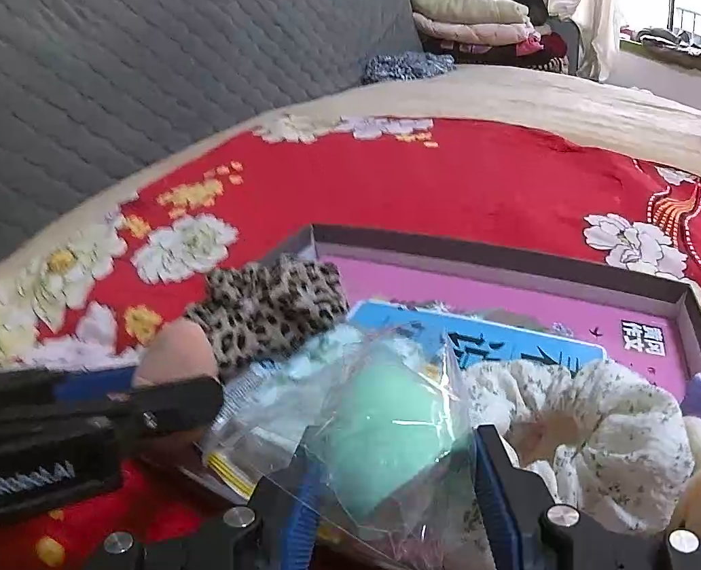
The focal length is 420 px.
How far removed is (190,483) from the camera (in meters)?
0.155

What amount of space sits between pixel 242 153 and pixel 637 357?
547 millimetres

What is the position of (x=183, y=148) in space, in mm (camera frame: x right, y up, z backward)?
(-325, 266, -729)

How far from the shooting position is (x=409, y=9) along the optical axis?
1458 mm

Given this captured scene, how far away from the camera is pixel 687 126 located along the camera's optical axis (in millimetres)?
800

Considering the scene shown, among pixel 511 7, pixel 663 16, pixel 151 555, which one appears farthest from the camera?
pixel 663 16

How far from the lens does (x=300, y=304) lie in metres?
0.203

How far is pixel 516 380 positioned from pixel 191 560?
0.130 metres

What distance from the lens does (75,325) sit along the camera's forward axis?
12.09 inches

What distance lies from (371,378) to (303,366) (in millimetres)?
71

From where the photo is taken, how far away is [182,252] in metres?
0.366

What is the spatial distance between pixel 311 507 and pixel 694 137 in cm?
111.0

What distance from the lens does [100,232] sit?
0.411 metres

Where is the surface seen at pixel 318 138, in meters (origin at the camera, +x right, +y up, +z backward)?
(-0.050, 0.216, -0.591)

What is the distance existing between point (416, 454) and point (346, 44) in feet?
4.259

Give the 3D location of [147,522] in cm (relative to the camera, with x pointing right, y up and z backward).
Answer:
(-10.3, -10.9, -16.0)

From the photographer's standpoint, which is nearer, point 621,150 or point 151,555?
point 151,555

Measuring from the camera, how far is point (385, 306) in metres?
0.285

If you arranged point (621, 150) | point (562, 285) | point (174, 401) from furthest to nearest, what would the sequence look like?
point (621, 150) > point (562, 285) > point (174, 401)

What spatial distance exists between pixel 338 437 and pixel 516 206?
0.340m

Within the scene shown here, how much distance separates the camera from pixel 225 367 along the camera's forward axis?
7.34 inches

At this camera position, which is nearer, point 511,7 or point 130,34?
point 130,34
